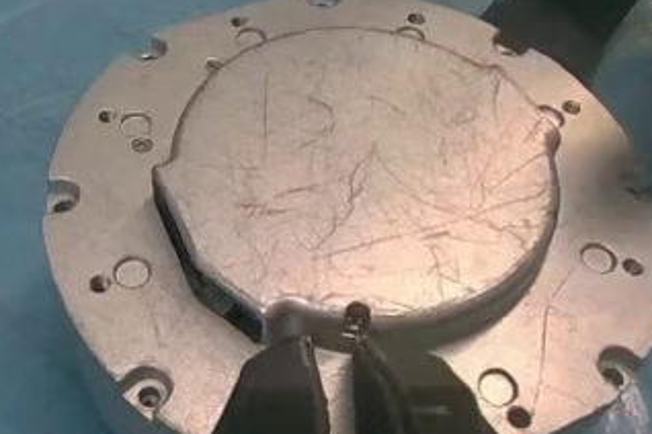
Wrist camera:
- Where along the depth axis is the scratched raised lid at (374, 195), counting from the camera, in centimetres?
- 11.9 centimetres.
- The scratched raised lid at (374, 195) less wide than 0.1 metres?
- Yes.
